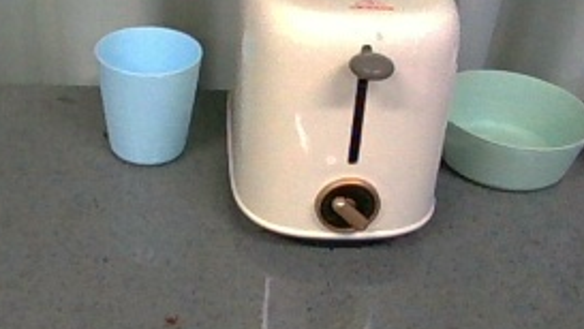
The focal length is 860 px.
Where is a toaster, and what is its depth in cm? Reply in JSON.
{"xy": [339, 103], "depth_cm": 49.1}
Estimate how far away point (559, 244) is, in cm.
57.3
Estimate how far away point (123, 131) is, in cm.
62.6
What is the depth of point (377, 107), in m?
0.49
